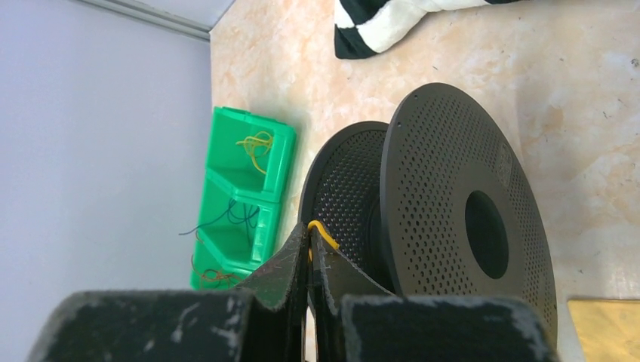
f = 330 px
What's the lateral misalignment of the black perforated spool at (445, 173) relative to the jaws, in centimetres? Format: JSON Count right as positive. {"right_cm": 7.7}
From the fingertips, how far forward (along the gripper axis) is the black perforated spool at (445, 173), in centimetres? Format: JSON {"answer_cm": 4.5}
